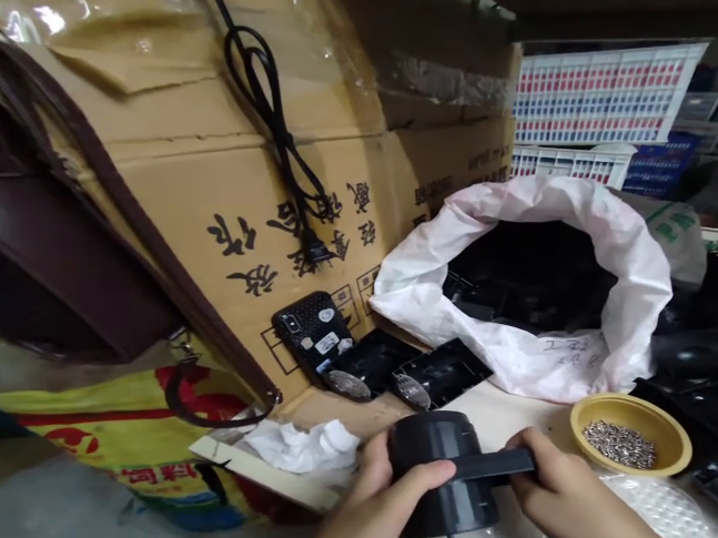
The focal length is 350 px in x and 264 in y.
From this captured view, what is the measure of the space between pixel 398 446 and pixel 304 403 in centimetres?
17.2

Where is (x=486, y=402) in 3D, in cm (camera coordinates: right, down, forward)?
(14.7, 20.8, 37.0)

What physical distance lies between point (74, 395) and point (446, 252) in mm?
546

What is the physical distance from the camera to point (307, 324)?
15.12 inches

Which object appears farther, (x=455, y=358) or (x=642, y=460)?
(x=455, y=358)

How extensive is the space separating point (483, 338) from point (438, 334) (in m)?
0.067

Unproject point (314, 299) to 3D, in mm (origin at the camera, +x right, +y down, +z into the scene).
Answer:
(-45, 44, 394)

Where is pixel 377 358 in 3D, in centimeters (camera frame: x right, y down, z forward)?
(2.2, 15.2, 44.4)

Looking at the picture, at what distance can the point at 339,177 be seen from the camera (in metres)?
0.396

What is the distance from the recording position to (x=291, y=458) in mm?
325

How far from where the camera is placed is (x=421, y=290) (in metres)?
0.469

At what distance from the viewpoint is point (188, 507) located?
73.9 centimetres

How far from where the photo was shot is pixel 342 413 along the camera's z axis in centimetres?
38.2

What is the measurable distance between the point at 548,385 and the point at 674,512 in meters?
0.188

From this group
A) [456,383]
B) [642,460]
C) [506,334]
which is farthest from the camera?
[506,334]

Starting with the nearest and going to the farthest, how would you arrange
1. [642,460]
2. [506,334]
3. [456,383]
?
[642,460] < [456,383] < [506,334]

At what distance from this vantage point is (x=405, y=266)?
0.474m

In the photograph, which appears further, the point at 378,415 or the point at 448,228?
the point at 448,228

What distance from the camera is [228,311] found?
1.078 feet

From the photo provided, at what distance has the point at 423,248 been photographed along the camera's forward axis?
45.9cm

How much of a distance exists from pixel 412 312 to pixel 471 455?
10.06 inches

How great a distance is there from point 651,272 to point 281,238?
37.0cm
